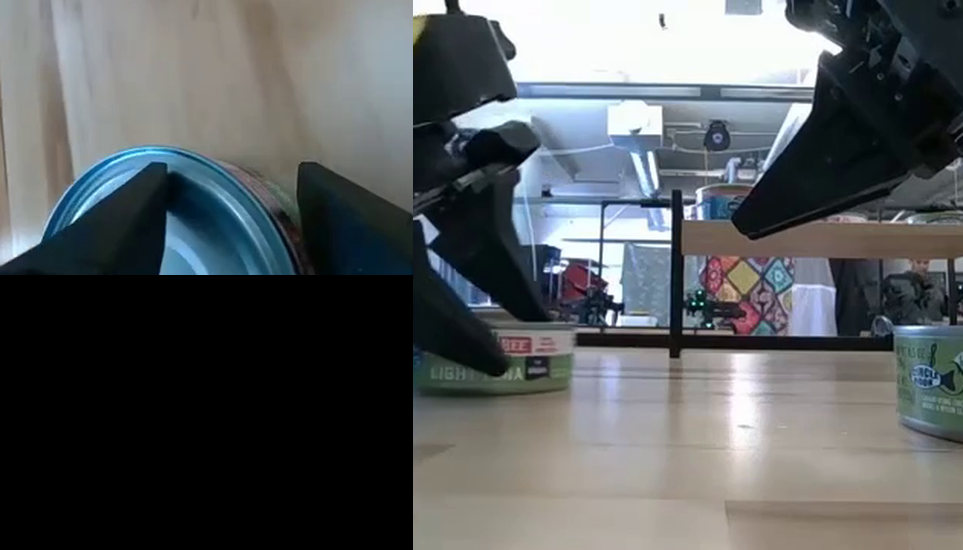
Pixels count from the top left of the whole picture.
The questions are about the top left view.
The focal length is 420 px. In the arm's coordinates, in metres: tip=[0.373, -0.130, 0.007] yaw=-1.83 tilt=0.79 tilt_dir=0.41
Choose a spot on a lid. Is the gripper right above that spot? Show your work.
Lid: at (198, 262)
Going straight down, the gripper lands at: (239, 183)
Gap right in the image ≈ -0.007 m
Gap up in the image ≈ -0.018 m
Image right, in the arm's axes = (cos(yaw), sin(yaw)) = (cos(-1.83), sin(-1.83)) = (-0.256, -0.967)
Image up, in the arm's axes = (-sin(yaw), cos(yaw)) = (0.967, -0.256)
Move = gap right × image right + gap up × image up = -0.007 × (-0.256, -0.967) + (-0.018) × (0.967, -0.256) = (-0.016, 0.011) m
New position = tip + move = (0.373, -0.130) + (-0.016, 0.011) = (0.357, -0.119) m
Distance to move = √((-0.016)² + 0.011²) = 0.019 m
Lined up (within 0.02 m)? 0.019 < 0.02, so yes
